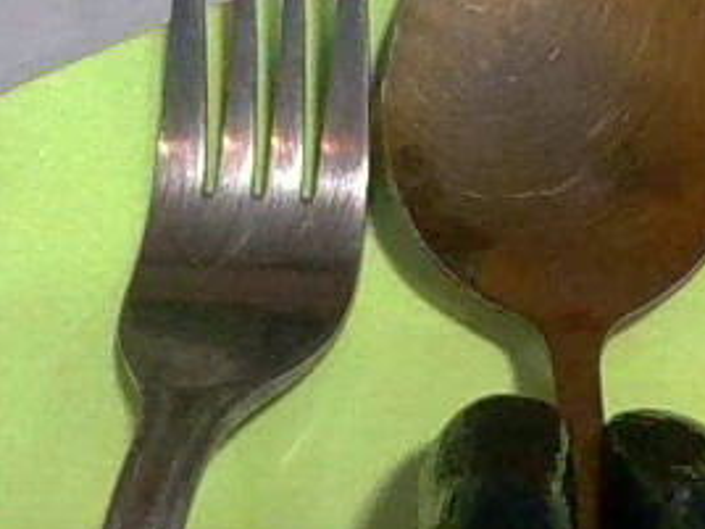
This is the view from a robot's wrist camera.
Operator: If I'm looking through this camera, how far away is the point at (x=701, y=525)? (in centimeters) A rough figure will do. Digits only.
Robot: 7
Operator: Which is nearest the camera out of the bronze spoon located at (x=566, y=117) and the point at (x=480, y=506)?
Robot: point at (x=480, y=506)
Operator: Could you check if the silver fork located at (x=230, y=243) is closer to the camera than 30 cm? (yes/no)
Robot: yes
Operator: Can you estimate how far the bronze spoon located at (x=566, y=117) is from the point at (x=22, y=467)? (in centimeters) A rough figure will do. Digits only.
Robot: 7
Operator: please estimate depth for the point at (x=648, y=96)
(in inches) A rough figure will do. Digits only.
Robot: 4
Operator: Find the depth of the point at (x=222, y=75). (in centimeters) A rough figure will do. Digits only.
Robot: 13
